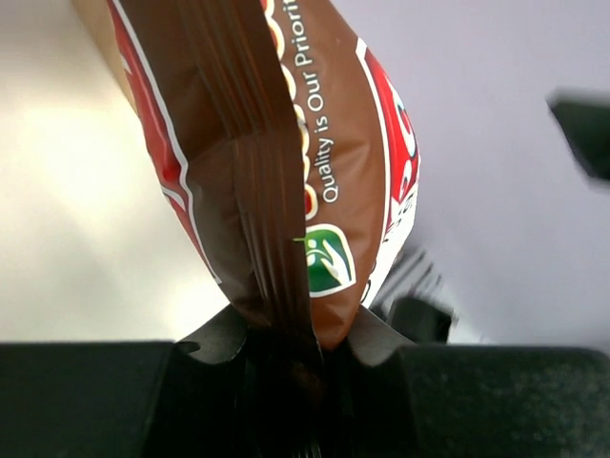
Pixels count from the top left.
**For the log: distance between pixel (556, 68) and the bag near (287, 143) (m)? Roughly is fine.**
Roughly 0.63 m

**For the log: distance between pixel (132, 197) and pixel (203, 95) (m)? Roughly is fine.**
Roughly 0.42 m

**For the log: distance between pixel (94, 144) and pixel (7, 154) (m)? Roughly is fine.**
Roughly 0.09 m

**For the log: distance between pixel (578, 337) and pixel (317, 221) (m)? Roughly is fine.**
Roughly 0.76 m

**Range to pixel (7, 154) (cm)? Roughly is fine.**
Roughly 37 cm

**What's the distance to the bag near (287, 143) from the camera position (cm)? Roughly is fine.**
Roughly 7 cm

